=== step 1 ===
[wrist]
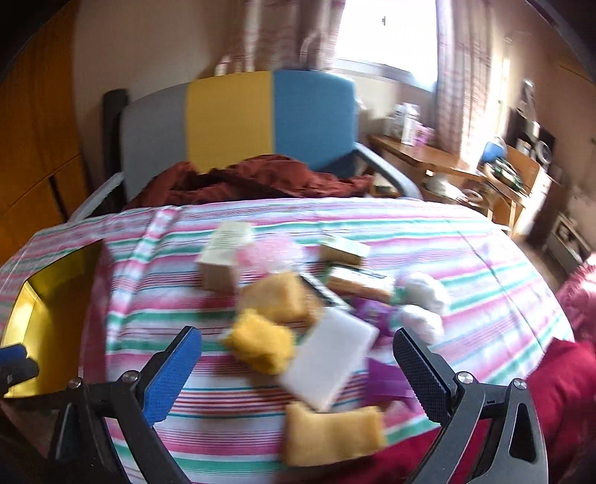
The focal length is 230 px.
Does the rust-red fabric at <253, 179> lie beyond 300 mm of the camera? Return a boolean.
True
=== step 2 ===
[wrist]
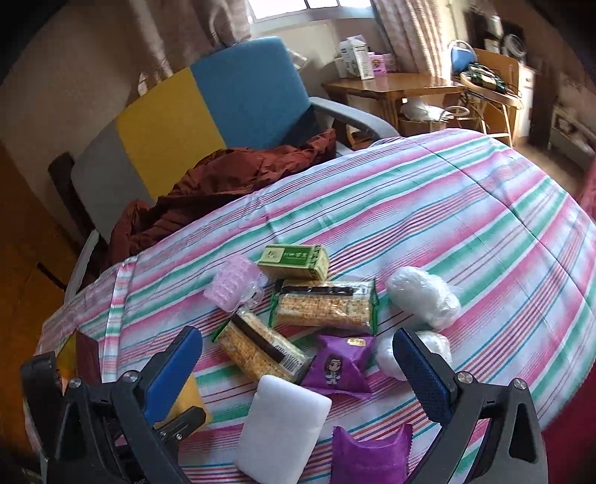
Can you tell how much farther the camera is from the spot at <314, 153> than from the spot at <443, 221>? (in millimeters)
251 mm.
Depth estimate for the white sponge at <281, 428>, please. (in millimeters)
136 mm.
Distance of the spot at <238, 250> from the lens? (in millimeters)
323 mm.
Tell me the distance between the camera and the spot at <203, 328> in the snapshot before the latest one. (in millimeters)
254 mm.
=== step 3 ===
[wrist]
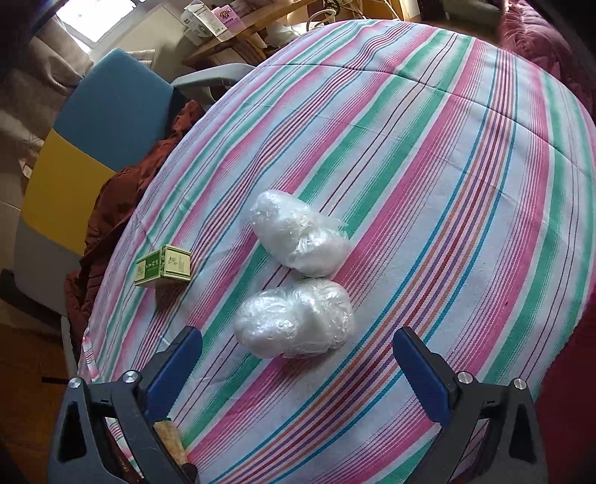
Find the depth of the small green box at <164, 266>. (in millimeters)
186 mm.
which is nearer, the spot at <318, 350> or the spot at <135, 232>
The spot at <318, 350>.
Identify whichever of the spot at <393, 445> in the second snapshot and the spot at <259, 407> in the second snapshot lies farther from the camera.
The spot at <259, 407> in the second snapshot.
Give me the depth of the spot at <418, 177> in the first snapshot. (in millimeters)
856 mm.
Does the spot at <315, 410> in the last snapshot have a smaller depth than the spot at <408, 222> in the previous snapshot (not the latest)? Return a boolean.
True
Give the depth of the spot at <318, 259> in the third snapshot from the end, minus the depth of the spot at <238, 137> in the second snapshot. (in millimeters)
-412 mm.
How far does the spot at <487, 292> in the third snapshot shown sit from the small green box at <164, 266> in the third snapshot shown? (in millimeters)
251 mm.
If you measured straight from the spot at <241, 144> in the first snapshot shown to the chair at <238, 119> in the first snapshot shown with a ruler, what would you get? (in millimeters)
115 mm.
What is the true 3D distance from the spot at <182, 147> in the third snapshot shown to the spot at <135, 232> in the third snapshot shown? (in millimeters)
154 mm.
